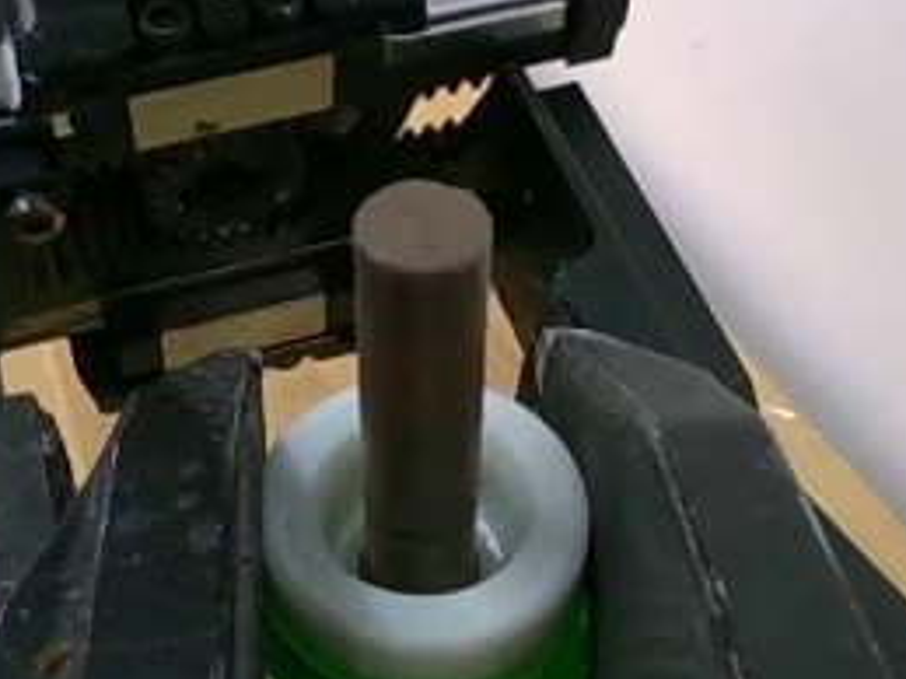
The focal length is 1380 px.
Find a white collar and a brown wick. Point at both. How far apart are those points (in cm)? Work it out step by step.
White collar: pixel (432, 638), depth ≈ 7.9 cm
Brown wick: pixel (418, 369), depth ≈ 7.6 cm
Gap across the image ≈ 1.6 cm
Depth gap = 7.9 − 7.6 = 0.3 cm
Distance = √(gap across the image² + depth gap²) = √(1.6² + 0.3²) = 1.6 cm
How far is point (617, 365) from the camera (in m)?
0.088
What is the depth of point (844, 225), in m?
0.372
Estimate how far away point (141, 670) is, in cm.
6.5
